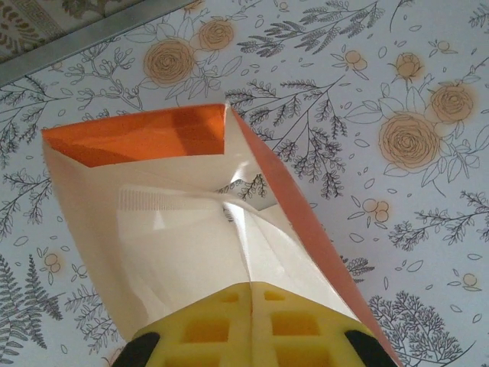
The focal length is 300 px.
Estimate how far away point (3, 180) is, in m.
0.216
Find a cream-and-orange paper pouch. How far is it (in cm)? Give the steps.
Position in the image: (176, 229)
Opposite edges: (109, 312), (305, 199)
Size in pixels = √((305 - 109)² + (312 - 199)²) = 226 px
Real size ≈ 14.6 cm
Depth = focal length · real size / size in pixels = 300 · 14.6 / 226 = 19.4 cm
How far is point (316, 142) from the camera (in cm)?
20.4
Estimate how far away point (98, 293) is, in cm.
19.3
